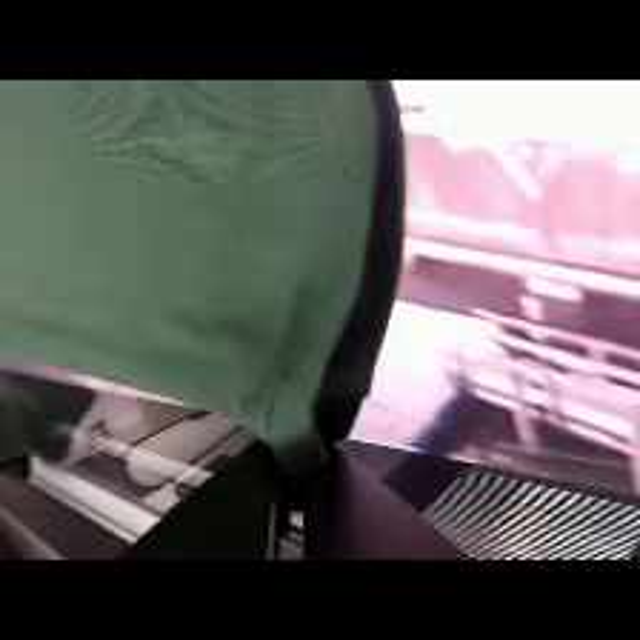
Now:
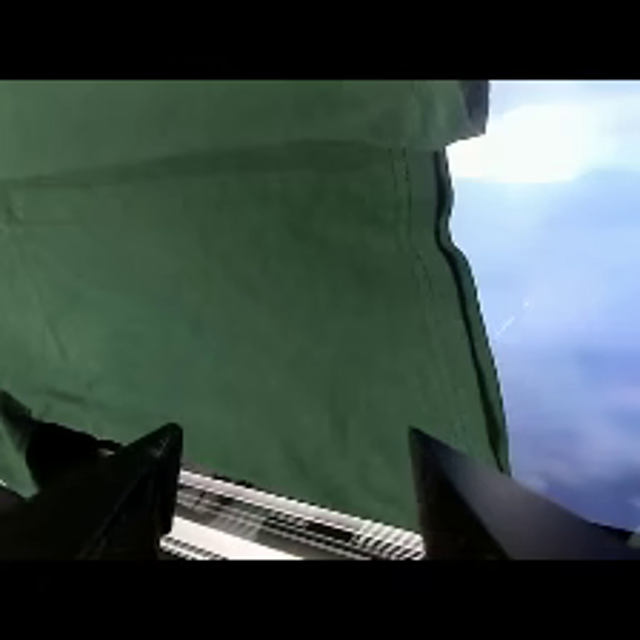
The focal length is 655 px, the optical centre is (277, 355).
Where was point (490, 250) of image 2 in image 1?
out of view
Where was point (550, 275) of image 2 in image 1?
out of view
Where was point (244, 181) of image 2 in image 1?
out of view
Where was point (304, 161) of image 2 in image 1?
out of view
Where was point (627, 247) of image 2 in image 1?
out of view
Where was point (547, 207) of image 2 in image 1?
out of view
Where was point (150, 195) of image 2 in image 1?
out of view
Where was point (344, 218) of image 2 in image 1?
out of view
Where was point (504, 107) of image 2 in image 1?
out of view
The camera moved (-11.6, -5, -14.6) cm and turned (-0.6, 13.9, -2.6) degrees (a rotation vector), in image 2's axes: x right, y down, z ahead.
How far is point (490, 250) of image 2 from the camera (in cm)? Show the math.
Match in image 1: out of view, so can't triangulate
Estimated depth ≈ 27.5 cm
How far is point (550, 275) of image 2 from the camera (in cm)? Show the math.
Match in image 1: out of view, so can't triangulate
Estimated depth ≈ 26.5 cm
